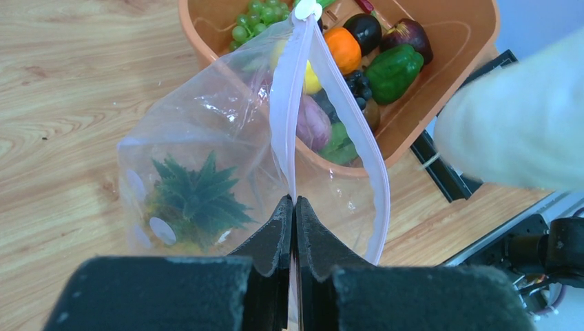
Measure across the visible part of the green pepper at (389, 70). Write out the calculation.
Physical size: about 6.7 cm
Opposite edges: (375, 57), (408, 87)
Apparent size = sqrt((408 - 375)^2 + (87 - 57)^2) = 45 px
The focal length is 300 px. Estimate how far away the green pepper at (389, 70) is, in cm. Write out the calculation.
Distance from the camera = focal length * physical size / apparent size = 300 * 6.7 / 45 = 44.7 cm
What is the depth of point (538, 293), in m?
0.51
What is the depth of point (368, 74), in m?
0.45
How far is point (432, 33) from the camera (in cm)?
48.0
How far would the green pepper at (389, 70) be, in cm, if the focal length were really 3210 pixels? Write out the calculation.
Distance from the camera = focal length * physical size / apparent size = 3210 * 6.7 / 45 = 477.9 cm
